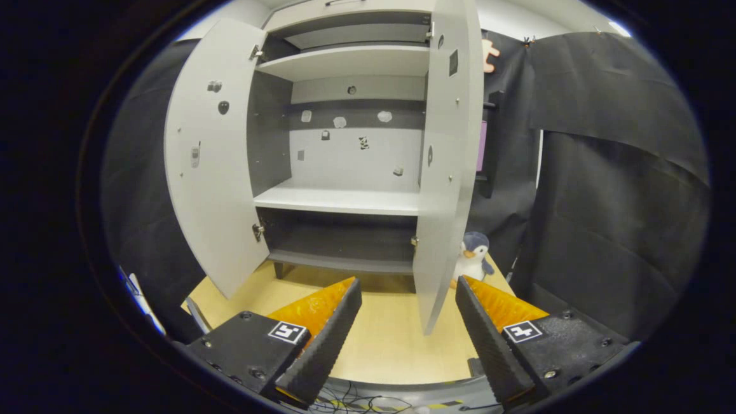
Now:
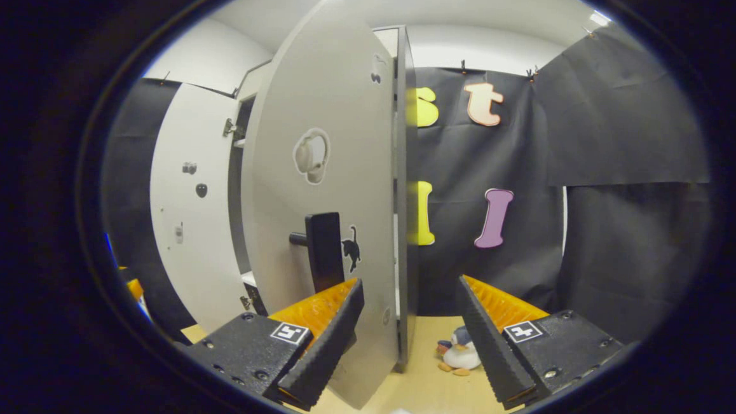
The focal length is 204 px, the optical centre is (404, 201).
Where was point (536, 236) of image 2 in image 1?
[514, 168]
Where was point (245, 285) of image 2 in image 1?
[258, 210]
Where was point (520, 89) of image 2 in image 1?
[515, 50]
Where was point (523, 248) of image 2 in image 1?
[502, 177]
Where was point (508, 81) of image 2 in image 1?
[505, 41]
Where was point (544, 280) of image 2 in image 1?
[520, 210]
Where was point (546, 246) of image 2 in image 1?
[522, 178]
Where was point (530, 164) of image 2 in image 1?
[515, 108]
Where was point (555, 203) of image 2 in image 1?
[533, 142]
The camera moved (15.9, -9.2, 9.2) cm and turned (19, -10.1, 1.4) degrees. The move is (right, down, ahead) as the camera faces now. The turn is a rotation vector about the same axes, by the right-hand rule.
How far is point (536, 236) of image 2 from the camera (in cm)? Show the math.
Match in image 1: (514, 168)
Lens distortion: too large to triangulate
Depth ≈ 82.8 cm
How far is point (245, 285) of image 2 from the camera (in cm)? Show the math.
Match in image 1: (258, 210)
Lens distortion: too large to triangulate
Depth ≈ 45.6 cm
